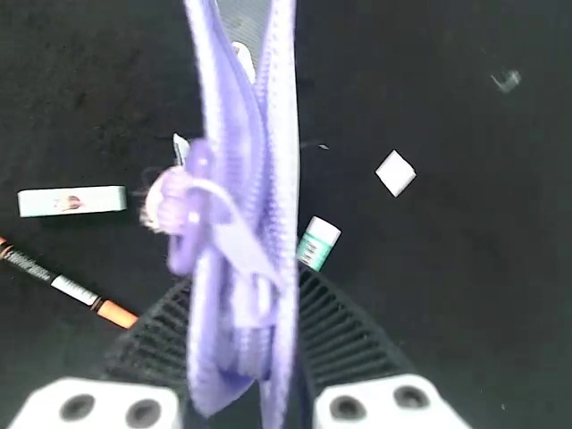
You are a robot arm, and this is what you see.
[INFO] the small white cube_width: 27 millimetres
[INFO] viewer distance to the short green-capped tube: 289 millimetres
[INFO] range to the small white cube: 311 millimetres
